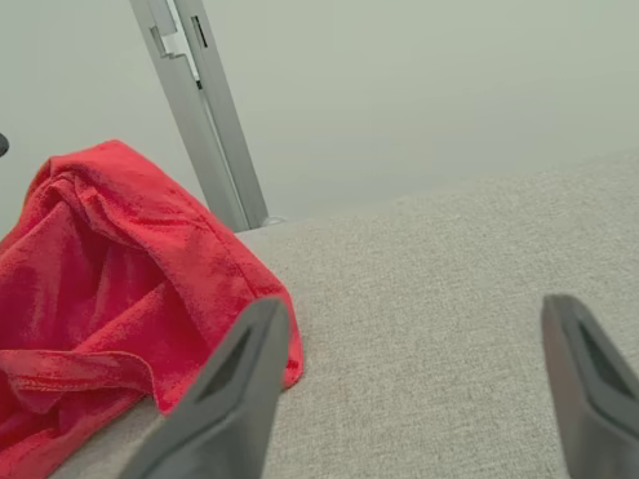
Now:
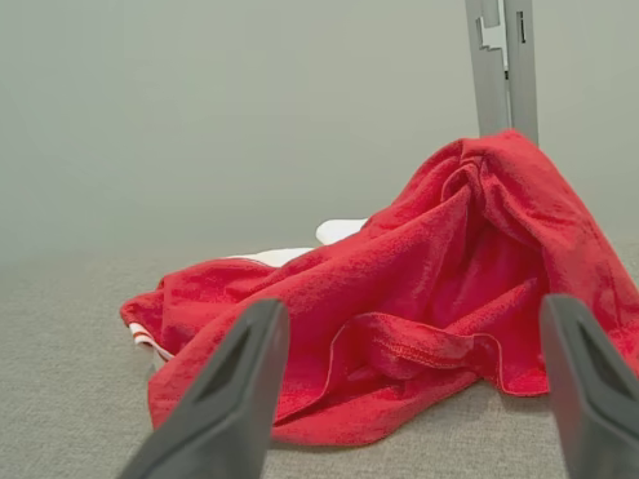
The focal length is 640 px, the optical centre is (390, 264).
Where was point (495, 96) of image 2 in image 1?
[190, 105]
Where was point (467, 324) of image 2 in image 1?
[98, 341]
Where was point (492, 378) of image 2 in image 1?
[150, 392]
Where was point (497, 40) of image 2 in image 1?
[179, 47]
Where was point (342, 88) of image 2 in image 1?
[26, 115]
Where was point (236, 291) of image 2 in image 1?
out of view
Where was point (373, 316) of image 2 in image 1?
out of view
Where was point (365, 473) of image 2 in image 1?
out of view
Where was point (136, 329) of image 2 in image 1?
out of view
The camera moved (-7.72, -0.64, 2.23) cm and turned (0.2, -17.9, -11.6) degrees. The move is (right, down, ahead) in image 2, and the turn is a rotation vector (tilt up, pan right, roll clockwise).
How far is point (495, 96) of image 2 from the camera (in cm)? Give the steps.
Match in image 1: (190, 105)
Lens distortion: small
Without the rotation = (190, 105) rotated by (-0.2, 17.9, 11.6) degrees = (429, 98)
Disparity in x = 429 - 495 = -66 px
Pixels from centre = 429 - 390 = 39 px
Depth = (focal length * move right - pixels from centre * move ahead) / disparity = (640 * (-7.72) - 39 * 2.23) / (-66) = (-4940.8 - 86.97) / (-66) = -5027.77 / (-66) = 76.2 cm
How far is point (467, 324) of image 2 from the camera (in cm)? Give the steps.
Match in image 1: (98, 341)
Lens distortion: small
Without the rotation = (98, 341) rotated by (-0.2, 17.9, 11.6) degrees = (306, 301)
Disparity in x = 306 - 467 = -161 px
Pixels from centre = 306 - 390 = -84 px
Depth = (focal length * move right - pixels from centre * move ahead) / disparity = (640 * (-7.72) - (-84) * 2.23) / (-161) = (-4940.8 - (-187.32)) / (-161) = -4753.48 / (-161) = 29.5 cm
